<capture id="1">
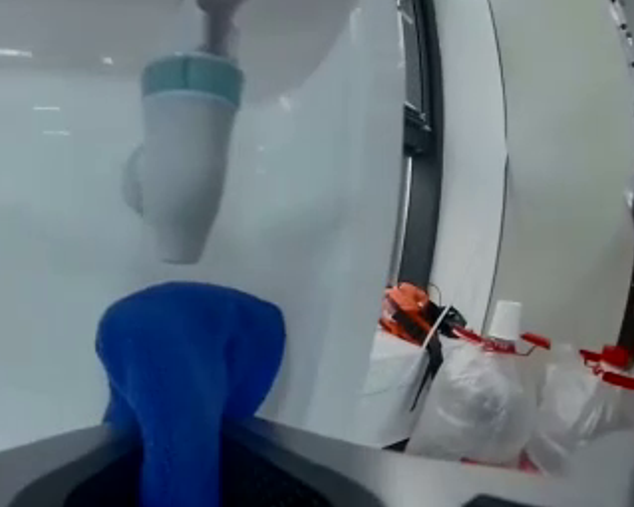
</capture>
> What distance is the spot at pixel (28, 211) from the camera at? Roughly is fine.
7 centimeters
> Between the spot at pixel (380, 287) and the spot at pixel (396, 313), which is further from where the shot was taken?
the spot at pixel (396, 313)
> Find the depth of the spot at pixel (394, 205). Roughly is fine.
14 centimeters
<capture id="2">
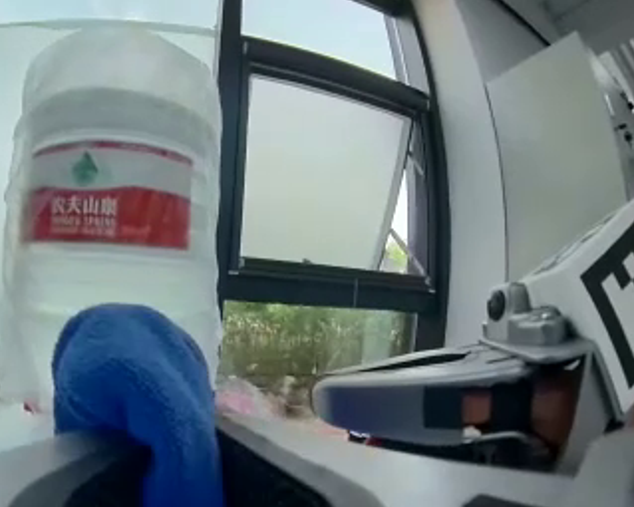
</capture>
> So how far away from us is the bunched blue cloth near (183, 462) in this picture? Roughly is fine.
7 centimeters
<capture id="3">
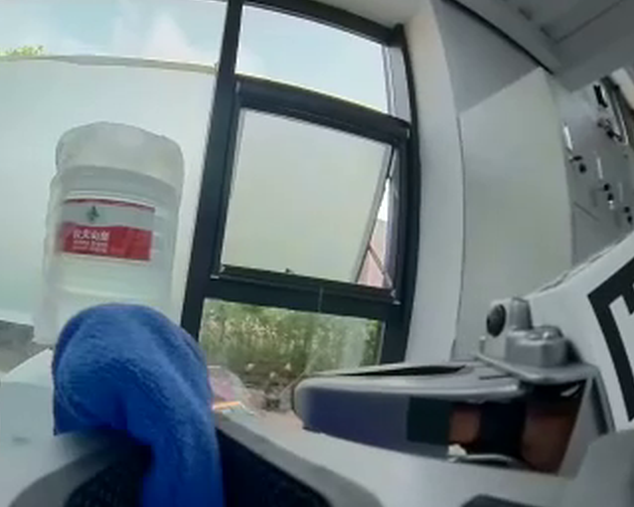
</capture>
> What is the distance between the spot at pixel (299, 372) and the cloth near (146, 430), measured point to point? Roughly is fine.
125 centimeters
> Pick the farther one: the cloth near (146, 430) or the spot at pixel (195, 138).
the spot at pixel (195, 138)
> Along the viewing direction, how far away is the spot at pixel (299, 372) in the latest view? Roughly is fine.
123 centimeters
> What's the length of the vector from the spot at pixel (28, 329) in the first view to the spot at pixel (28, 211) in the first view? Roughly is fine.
5 centimeters
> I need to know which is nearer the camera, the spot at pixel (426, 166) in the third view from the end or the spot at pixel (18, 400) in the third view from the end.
the spot at pixel (18, 400) in the third view from the end
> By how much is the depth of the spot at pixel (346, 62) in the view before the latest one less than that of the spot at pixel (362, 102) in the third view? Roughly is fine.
32 centimeters
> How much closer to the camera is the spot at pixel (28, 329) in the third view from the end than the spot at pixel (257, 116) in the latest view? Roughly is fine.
114 centimeters
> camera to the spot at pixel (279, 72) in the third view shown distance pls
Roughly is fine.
125 centimeters
